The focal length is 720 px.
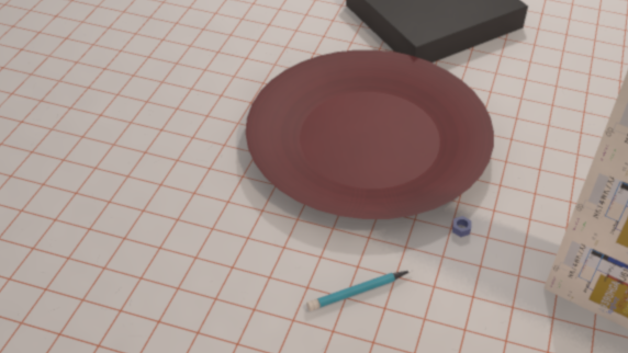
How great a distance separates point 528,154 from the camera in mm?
701

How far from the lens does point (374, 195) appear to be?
2.151ft

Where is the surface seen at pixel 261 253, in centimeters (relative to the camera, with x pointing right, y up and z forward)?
(-4.4, -6.7, 62.3)

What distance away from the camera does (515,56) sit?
810 millimetres

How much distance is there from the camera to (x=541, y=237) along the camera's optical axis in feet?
2.062

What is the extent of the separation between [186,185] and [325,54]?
21.7cm

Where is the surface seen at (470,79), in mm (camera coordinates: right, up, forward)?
(171, 106, 782)

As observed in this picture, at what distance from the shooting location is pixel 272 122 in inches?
28.31

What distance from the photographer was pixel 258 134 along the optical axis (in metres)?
0.702

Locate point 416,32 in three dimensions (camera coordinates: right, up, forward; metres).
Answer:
(0.112, 0.157, 0.789)

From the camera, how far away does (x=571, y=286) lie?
1.864 ft

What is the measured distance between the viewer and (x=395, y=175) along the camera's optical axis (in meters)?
0.678

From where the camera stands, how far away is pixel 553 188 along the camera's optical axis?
26.35 inches
